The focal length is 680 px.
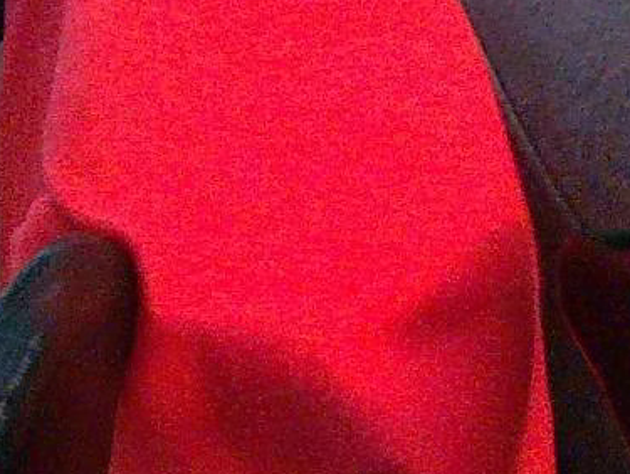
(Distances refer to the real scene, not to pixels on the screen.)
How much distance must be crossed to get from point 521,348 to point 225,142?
2.10 inches

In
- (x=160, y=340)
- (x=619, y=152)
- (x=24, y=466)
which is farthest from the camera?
(x=619, y=152)

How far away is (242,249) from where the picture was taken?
0.306ft

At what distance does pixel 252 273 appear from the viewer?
0.301ft

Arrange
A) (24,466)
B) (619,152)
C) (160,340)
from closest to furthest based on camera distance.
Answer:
1. (24,466)
2. (160,340)
3. (619,152)

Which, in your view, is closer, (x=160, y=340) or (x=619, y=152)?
(x=160, y=340)

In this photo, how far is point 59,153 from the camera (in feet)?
0.33

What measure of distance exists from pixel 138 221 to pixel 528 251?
5.7 cm

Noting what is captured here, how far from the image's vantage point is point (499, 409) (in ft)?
0.32

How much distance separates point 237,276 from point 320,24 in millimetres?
44

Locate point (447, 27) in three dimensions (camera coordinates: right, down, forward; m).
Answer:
(0.021, -0.033, 0.110)

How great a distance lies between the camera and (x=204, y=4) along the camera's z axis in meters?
0.11

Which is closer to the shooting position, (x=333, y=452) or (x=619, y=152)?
(x=333, y=452)

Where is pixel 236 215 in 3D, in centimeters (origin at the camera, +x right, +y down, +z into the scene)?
(-1.1, -0.3, 9.6)

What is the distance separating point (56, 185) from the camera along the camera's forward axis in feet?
0.32

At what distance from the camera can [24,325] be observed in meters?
0.07

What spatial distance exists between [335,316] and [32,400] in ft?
0.13

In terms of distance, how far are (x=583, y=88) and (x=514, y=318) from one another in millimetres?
107

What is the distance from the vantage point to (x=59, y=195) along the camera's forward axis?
95 millimetres

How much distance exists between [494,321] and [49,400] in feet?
0.20

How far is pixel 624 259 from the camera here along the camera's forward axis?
89mm

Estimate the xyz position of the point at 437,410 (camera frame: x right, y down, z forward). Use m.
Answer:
(0.017, 0.024, 0.092)

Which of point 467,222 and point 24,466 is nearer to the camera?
point 24,466
